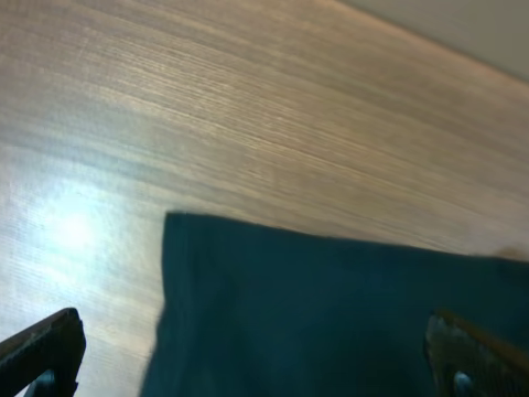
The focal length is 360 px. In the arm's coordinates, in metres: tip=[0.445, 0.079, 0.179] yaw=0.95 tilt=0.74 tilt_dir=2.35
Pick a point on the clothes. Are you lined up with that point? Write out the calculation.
Clothes: pixel (367, 320)
Where the gripper would land, going straight down: (218, 308)
Error right in the image ≈ 0.123 m
Error up in the image ≈ -0.009 m
Image right, in the arm's axes = (cos(yaw), sin(yaw)) = (cos(0.95), sin(0.95)) = (0.582, 0.813)
Image up, in the arm's axes = (-sin(yaw), cos(yaw)) = (-0.813, 0.582)
Move = error right × image right + error up × image up = 0.123 × (0.582, 0.813) + (-0.009) × (-0.813, 0.582) = (0.079, 0.095) m
New position = tip + move = (0.445, 0.079) + (0.079, 0.095) = (0.524, 0.174) m
Length of the move = √(0.079² + 0.095²) = 0.124 m
Lined up (within 0.02 m)? 0.124 ≥ 0.02, so no
